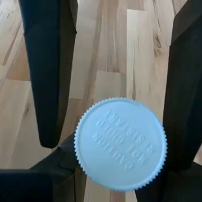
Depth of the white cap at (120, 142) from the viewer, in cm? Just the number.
6.0
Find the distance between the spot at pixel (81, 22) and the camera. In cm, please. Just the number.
30.8
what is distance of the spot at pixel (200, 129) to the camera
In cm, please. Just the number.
6.1
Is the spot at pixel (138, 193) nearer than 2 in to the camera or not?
no
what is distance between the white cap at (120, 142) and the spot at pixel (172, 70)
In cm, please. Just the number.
3.4
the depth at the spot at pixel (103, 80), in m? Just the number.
0.260
